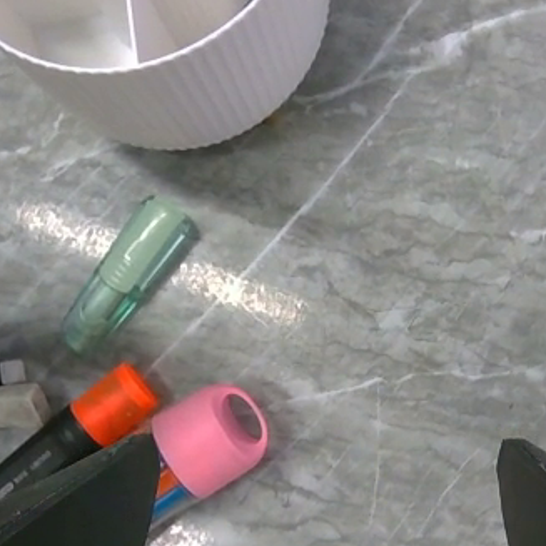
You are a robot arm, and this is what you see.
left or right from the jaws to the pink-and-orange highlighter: Left.
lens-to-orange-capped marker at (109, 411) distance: 0.30 m.
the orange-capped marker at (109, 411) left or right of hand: Left.
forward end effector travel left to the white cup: 0.15 m.
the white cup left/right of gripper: Left.
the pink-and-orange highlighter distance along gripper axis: 0.07 m.
